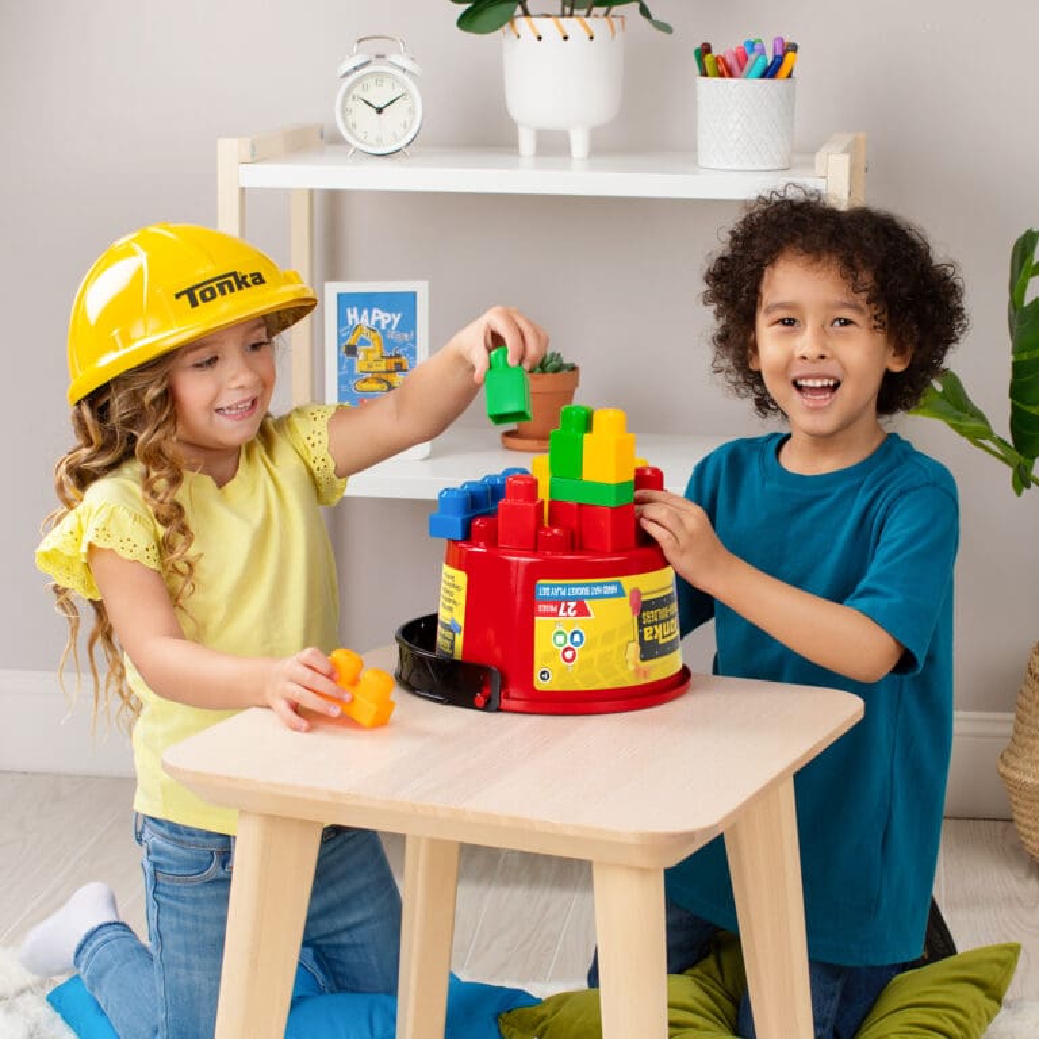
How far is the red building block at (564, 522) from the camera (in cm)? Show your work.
Endpoints: (571, 502), (573, 549)
Actual size: about 4.3 cm
Size in the image = sqrt((573 - 571)^2 + (549 - 502)^2) = 47 px
Focal length: about 3260 px
Depth = focal length * actual size / size in the image = 3260 * 4.3 / 47 = 298.3 cm
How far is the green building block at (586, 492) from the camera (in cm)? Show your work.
Endpoints: (548, 491), (634, 494)
Actual size: about 7.7 cm
Size in the image = sqrt((634 - 548)^2 + (494 - 491)^2) = 86 px
Depth = focal length * actual size / size in the image = 3260 * 7.7 / 86 = 291.9 cm
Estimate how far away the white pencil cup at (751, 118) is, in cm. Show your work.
Endpoints: (695, 124), (794, 124)
Actual size: about 11.2 cm
Size in the image = 794 - 695 = 99 px
Depth = focal length * actual size / size in the image = 3260 * 11.2 / 99 = 368.8 cm
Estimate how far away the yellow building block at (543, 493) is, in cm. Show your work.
Endpoints: (540, 454), (545, 524)
Actual size: about 6.5 cm
Size in the image = sqrt((545 - 540)^2 + (524 - 454)^2) = 70 px
Depth = focal length * actual size / size in the image = 3260 * 6.5 / 70 = 302.7 cm
